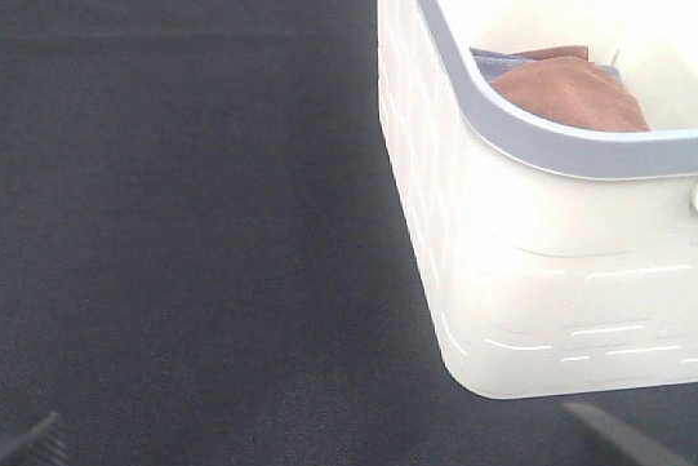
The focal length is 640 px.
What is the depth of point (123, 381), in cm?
41.7
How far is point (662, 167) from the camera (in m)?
0.23
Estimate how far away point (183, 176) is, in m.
0.54
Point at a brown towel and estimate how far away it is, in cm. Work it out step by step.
Location: (561, 89)
Endpoints: (512, 71), (643, 114)
Apparent size = √((643 - 512)² + (114 - 71)²) = 138 px
Physical size ≈ 9.4 cm
Depth = focal length × physical size / apparent size = 640 × 9.4 / 138 = 43.6 cm
